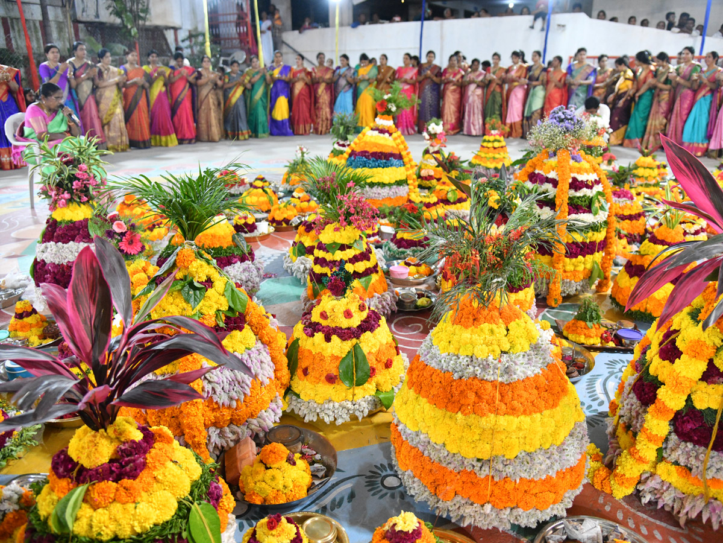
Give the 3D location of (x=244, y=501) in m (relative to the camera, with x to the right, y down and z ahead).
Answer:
(-0.59, 1.16, 2.63)

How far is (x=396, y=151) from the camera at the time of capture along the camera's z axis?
7.01 m

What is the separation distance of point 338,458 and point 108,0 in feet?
45.7

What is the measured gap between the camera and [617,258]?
6.02 m

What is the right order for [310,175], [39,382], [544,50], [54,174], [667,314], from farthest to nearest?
[544,50] > [310,175] > [54,174] > [667,314] > [39,382]

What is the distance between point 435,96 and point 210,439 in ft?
46.7

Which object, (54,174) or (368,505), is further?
(54,174)

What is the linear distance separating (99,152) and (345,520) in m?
3.30

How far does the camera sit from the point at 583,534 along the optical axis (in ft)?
7.68

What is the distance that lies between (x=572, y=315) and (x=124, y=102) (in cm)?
1147

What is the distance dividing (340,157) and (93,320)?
20.7 feet

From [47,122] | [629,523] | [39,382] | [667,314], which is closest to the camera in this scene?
[39,382]

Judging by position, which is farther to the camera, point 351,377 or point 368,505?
point 351,377

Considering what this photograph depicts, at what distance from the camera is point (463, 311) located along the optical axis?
2377 mm

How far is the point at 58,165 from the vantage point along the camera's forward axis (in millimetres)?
3840

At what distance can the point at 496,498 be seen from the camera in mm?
2334

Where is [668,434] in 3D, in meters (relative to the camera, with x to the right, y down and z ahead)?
(1.48, 0.78, 2.50)

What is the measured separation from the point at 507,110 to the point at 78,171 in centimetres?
1263

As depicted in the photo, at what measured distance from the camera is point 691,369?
7.82 ft

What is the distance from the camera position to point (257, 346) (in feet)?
9.61

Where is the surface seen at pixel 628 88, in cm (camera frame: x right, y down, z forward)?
(618, -423, 1205)

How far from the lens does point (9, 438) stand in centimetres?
260

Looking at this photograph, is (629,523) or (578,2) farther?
(578,2)
